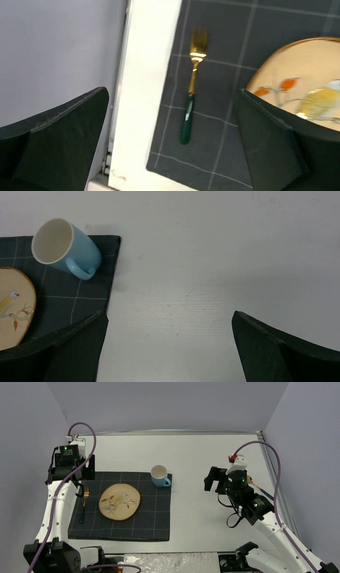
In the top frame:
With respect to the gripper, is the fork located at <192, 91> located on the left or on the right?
right

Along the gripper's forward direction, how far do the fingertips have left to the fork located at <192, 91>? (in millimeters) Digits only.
111

